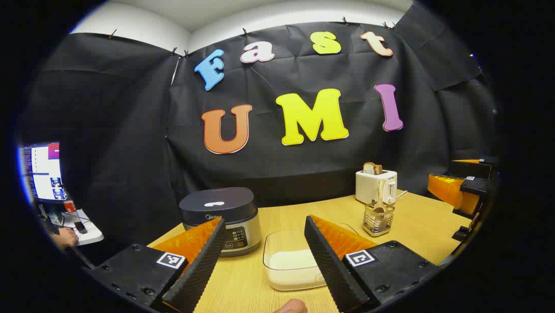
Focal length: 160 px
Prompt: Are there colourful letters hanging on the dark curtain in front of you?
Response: Yes, colourful letters are hanging on the dark curtain.

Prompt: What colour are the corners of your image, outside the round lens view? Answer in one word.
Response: Black

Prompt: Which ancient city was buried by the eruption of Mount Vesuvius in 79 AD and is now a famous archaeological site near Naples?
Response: Pompeii

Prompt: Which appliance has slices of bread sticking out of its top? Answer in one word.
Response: Toaster

Prompt: How long would a straight line from pixel (274, 83) to the cooker near (230, 202) be (centimeters)?
Response: Approximately 71.0 cm.

Prompt: Given pixel (362, 62) and pixel (174, 89), return the one closer to the camera.
Response: Pixel (362, 62).

Prompt: Is pixel (361, 50) in front of the cooker near (230, 202), as seen from the camera? Reply YES or NO.
Response: NO.

